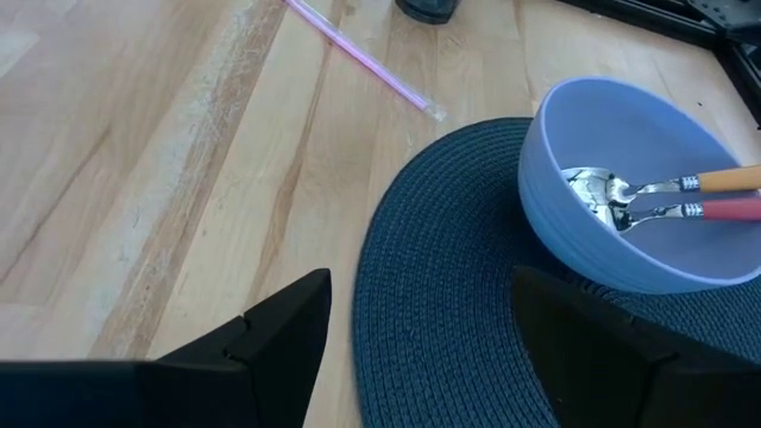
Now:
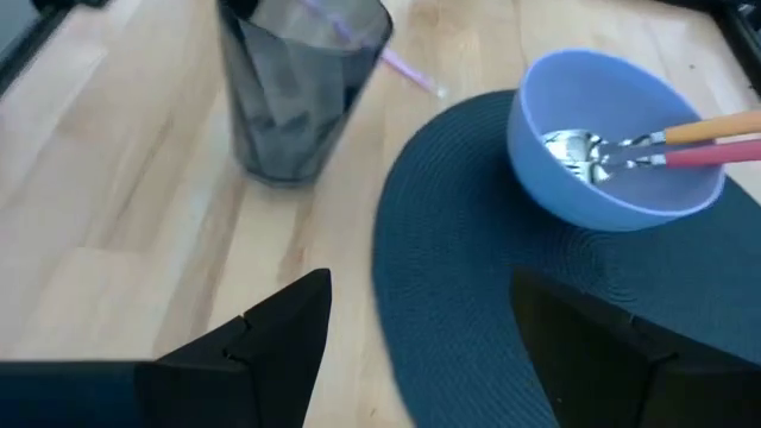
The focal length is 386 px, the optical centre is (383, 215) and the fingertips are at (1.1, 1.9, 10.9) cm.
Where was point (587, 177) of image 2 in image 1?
[610, 224]
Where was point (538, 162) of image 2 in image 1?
[555, 200]
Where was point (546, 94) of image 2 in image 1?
[566, 125]
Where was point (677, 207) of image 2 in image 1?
[716, 274]
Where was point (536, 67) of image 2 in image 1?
[556, 93]
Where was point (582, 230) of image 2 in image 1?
[598, 285]
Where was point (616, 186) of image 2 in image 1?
[643, 238]
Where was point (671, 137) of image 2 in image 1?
[706, 184]
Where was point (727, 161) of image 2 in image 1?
out of view
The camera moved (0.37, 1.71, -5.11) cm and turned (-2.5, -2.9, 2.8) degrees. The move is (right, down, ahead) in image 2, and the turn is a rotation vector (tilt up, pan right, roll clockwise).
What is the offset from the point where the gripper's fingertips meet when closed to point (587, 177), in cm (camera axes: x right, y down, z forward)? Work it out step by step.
Match in image 1: (610, 224)
Lens distortion: small
Without the rotation = (610, 224) rotated by (2.5, 2.9, -2.8) degrees = (637, 195)
Parallax in x = 637 - 587 = 50 px
Pixels from centre = 637 - 383 = 254 px
Depth = (focal length · move right - pixels from centre · move ahead) / parallax = (386 · 0.37 - 254 · (-5.11)) / 50 = (142.82 - (-1297.94)) / 50 = 1440.76 / 50 = 28.8 cm
Right of the camera ≈ 15.4 cm
Down from the camera ≈ -2.9 cm
From the fingertips = (right, down, depth) - fingertips = (15.4, -2.9, 28.8) - (1.1, 1.9, 10.9) = (14.3, -4.8, 17.9) cm
Between the fingers? no
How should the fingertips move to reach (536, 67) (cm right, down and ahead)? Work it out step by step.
Match in image 1: (556, 93)
Lens distortion: small
Without the rotation = (556, 93) rotated by (2.5, 2.9, -2.8) degrees = (576, 62)
Parallax in x = 576 - 536 = 40 px
Pixels from centre = 576 - 383 = 193 px
Depth = (focal length · move right - pixels from centre · move ahead) / parallax = (386 · 0.37 - 193 · (-5.11)) / 40 = (142.82 - (-986.23)) / 40 = 1129.05 / 40 = 28.2 cm
Right of the camera ≈ 11.3 cm
Down from the camera ≈ -10.9 cm
From the fingertips = (right, down, depth) - fingertips = (11.3, -10.9, 28.2) - (1.1, 1.9, 10.9) = (10.2, -12.8, 17.3) cm
Between the fingers? no
